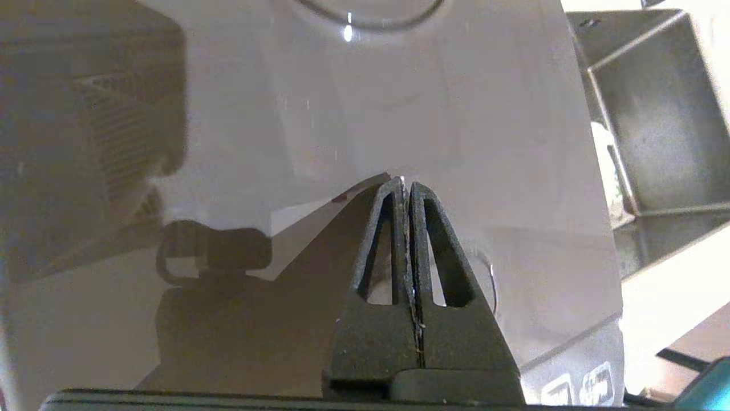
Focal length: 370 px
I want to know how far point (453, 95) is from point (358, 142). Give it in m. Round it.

0.06 metres.

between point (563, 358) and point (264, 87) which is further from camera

Point (563, 358).

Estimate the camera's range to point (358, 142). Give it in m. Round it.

0.17 metres.

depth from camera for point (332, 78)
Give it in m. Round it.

0.17 metres.

